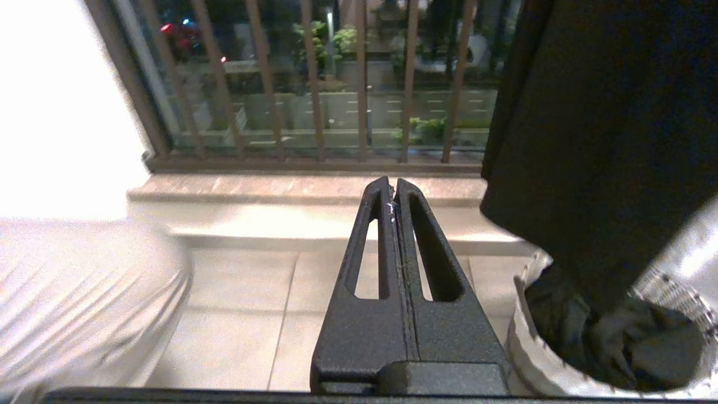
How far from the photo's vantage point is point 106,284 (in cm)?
44.1

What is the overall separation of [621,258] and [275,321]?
0.904 meters

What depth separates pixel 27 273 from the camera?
42.1 cm

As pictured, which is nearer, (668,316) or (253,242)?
(668,316)

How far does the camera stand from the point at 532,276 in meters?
0.866

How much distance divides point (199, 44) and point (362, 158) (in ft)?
1.742

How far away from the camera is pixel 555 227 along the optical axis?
0.559m

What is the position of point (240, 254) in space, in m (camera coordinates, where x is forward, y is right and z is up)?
(1.283, -0.417, -0.169)

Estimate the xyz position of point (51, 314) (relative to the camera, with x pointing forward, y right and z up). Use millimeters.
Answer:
(413, -348, -123)

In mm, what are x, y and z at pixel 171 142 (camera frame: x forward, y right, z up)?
(1189, -611, 206)

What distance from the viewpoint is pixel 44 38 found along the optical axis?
0.867 meters

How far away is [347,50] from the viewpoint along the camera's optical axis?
93.0 cm

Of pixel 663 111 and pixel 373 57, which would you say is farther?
pixel 373 57

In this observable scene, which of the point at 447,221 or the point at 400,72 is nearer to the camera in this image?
the point at 400,72

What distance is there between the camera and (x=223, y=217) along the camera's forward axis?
48.07 inches

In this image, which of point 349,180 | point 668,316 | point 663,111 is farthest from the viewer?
point 349,180

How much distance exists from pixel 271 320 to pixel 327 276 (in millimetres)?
220

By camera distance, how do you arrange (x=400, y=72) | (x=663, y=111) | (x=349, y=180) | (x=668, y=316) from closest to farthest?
(x=663, y=111) < (x=668, y=316) < (x=400, y=72) < (x=349, y=180)

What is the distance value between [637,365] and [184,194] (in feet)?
3.915

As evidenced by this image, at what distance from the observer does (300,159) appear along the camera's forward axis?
1147 millimetres

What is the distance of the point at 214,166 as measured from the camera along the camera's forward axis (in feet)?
3.780

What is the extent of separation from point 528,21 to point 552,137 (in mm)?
158

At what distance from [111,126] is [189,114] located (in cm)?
21.6
